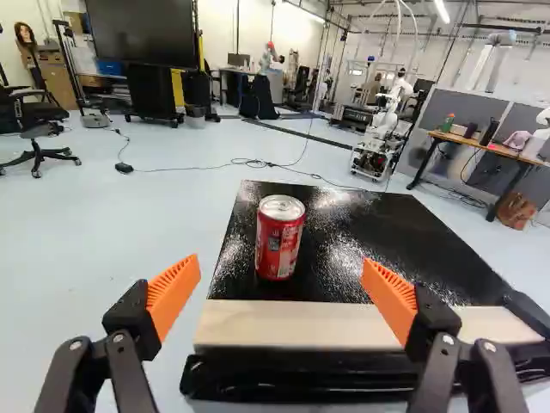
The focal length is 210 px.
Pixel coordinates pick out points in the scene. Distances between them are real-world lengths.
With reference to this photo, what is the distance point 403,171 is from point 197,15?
3.709m

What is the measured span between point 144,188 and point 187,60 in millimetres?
2216

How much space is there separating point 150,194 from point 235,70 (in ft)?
17.678

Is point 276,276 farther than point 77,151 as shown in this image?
No

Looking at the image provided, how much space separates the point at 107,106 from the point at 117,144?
2096mm

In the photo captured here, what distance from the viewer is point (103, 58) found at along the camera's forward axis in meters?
2.965

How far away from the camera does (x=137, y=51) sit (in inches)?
113.76

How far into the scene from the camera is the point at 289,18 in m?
6.137

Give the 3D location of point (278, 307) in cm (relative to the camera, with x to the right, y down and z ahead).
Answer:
(-0.8, 11.7, 26.2)

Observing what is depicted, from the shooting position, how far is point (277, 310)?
0.851 ft

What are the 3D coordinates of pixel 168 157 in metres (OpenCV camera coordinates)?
(-1.464, -0.745, 2.599)

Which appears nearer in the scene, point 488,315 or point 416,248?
point 488,315

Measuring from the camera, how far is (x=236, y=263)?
0.314 metres

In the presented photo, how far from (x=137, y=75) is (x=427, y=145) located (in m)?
4.564

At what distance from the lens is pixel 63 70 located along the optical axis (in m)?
3.388

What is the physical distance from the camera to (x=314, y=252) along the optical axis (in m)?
0.349

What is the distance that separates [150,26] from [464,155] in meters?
4.570

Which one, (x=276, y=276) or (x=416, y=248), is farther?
(x=416, y=248)

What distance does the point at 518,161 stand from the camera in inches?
87.03

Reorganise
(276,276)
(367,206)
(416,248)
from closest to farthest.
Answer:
(276,276), (416,248), (367,206)

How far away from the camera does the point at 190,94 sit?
12.994 ft

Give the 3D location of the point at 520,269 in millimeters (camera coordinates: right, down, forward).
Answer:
(1951, 445, 1638)

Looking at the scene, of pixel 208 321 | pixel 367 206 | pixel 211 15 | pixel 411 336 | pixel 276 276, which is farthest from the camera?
pixel 211 15
